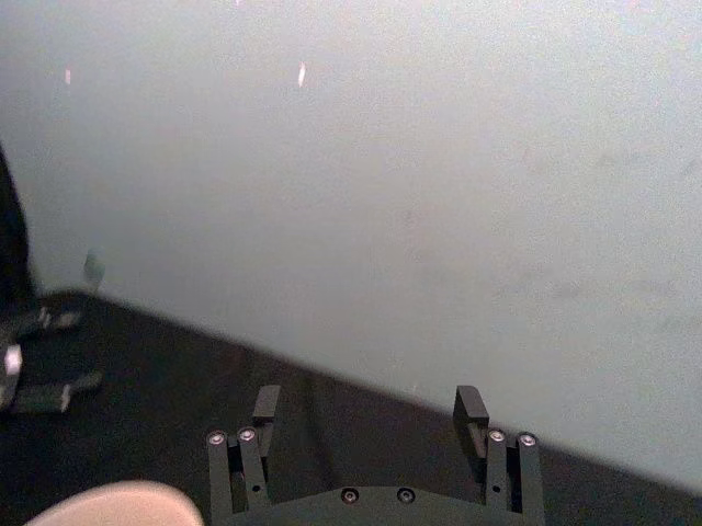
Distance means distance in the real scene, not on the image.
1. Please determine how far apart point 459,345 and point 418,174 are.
18.9cm.
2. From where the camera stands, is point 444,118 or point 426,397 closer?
Point 444,118.
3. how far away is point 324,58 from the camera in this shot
44.2cm.
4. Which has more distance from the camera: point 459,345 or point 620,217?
Point 459,345.
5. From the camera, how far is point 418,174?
43.1cm.
